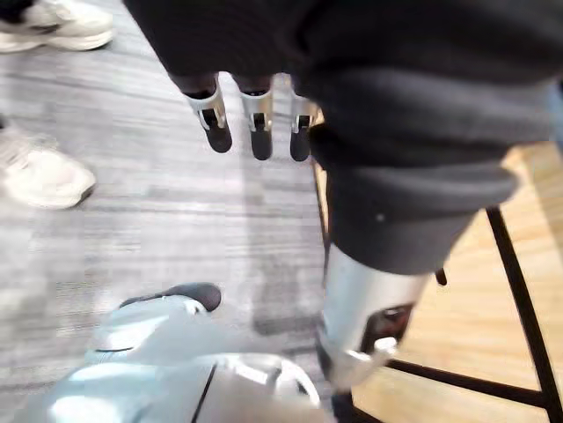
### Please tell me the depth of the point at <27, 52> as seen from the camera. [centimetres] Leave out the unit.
63.8

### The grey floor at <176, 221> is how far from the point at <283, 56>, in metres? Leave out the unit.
0.668

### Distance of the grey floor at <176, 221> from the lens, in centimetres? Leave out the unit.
66.9

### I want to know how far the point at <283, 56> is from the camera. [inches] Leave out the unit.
2.6

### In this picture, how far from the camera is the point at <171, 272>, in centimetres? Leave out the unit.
62.5

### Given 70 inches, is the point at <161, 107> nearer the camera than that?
Yes.

